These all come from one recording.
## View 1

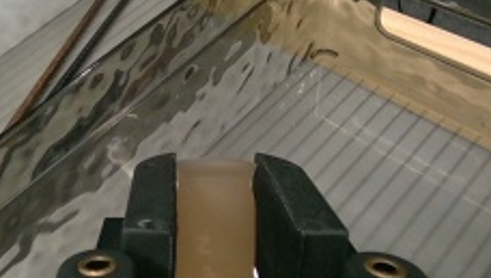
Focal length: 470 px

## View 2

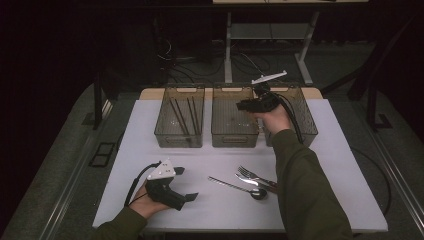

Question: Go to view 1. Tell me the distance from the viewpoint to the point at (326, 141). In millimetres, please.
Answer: Roughly 281 millimeters.

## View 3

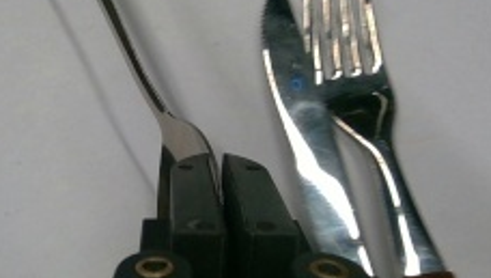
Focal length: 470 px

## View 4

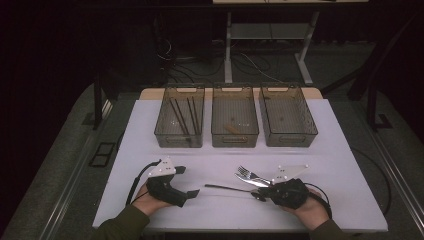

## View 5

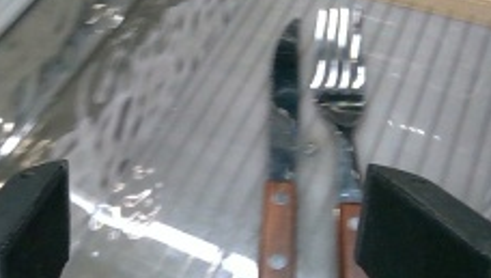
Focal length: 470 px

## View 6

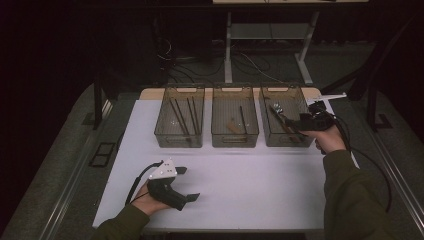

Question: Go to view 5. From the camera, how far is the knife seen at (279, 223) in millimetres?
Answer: The knife seen at (279, 223) sits about 206 millimeters away.

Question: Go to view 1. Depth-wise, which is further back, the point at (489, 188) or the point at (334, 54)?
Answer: The point at (334, 54) is the more distant one.

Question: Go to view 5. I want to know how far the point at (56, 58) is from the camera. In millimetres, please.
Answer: The point at (56, 58) sits about 199 millimeters away.

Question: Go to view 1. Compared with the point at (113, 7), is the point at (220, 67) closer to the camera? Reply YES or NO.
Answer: YES

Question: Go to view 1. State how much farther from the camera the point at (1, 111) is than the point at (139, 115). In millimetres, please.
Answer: 94 millimeters farther.

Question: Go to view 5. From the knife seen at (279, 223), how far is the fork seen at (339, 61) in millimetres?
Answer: Approximately 100 millimeters.

